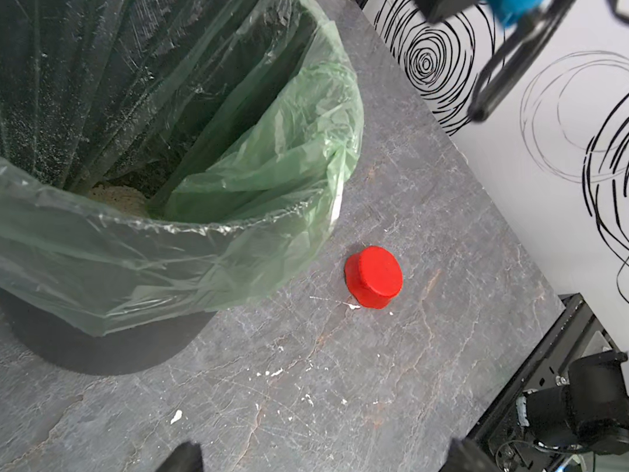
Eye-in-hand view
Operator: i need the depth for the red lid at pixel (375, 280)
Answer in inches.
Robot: 18.4 inches
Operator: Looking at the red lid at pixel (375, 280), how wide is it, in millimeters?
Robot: 72 millimeters
